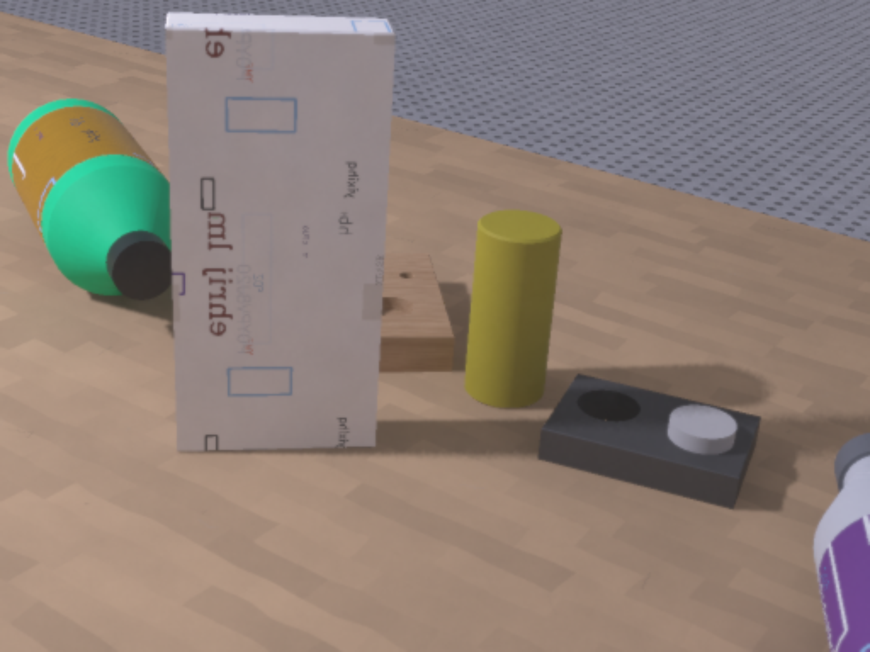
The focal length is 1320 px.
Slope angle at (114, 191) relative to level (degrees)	35°
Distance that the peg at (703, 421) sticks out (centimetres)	0.7 cm
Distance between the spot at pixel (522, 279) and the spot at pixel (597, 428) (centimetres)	7.0 cm
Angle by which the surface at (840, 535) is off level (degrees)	60°
